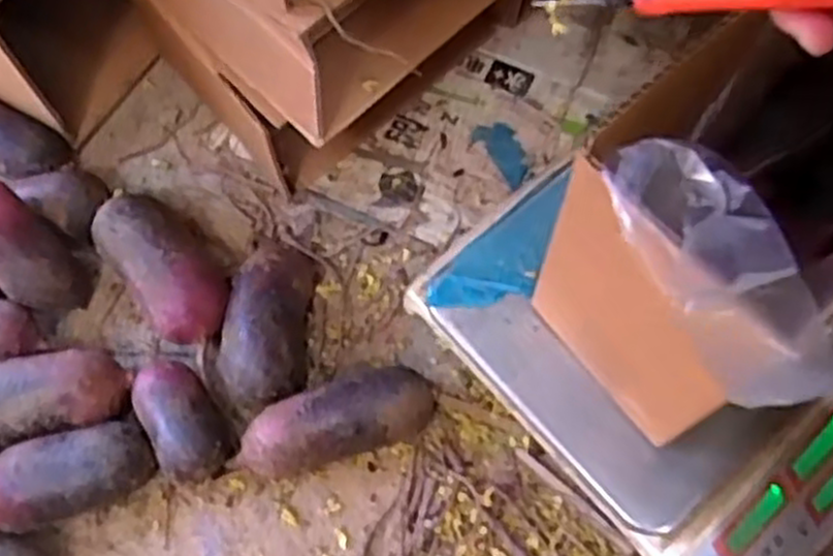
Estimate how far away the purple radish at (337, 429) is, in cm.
60.6
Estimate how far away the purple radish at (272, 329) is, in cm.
64.5
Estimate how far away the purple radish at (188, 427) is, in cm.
62.4
